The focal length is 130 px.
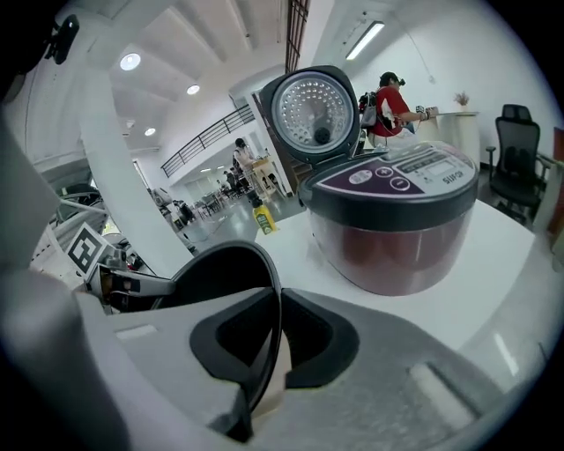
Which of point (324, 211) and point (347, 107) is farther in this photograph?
point (347, 107)

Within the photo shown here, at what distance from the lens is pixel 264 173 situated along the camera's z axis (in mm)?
2300

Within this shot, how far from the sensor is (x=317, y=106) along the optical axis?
0.292 meters

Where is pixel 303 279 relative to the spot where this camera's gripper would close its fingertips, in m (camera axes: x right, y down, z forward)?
(0.064, 0.080, 0.185)

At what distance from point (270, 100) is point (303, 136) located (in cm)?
13.3

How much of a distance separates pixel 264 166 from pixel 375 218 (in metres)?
2.392

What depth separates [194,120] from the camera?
4221 millimetres

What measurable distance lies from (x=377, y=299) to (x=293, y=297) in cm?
19.9

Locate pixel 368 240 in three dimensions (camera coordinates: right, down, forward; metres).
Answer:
(0.085, 0.017, 0.111)

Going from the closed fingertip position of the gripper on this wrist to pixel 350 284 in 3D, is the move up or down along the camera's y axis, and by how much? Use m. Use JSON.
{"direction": "down", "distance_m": 0.070}

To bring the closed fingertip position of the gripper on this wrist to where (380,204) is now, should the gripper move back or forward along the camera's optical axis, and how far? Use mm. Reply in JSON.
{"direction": "back", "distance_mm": 20}

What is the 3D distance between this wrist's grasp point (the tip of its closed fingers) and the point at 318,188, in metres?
0.108

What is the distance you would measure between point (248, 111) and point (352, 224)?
245.96 inches

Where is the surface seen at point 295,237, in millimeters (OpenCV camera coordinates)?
(57, 52, 455)

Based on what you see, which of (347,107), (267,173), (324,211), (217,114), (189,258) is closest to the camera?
(324,211)

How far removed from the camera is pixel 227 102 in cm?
409.4

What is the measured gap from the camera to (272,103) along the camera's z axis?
0.280 m

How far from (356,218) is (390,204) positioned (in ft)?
0.104

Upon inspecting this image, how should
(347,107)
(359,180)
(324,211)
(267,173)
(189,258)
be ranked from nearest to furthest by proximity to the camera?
1. (359,180)
2. (324,211)
3. (347,107)
4. (189,258)
5. (267,173)

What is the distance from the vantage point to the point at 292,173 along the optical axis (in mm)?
2311

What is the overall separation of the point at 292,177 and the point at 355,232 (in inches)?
93.64

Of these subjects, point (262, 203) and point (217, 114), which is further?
point (217, 114)

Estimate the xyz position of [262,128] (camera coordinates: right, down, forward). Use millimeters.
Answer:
(-286, -1607, 1978)

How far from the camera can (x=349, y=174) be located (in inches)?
4.70

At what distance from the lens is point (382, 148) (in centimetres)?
36.6

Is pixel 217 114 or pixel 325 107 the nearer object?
pixel 325 107

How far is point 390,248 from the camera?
0.325ft
